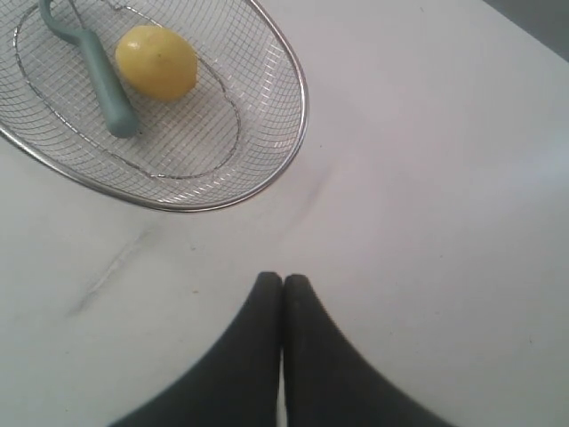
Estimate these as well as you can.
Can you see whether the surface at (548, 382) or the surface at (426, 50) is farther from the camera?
The surface at (426, 50)
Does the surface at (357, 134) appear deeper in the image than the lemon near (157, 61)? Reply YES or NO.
YES
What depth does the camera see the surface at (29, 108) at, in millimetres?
365 mm
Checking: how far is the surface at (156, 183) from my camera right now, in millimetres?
369 mm
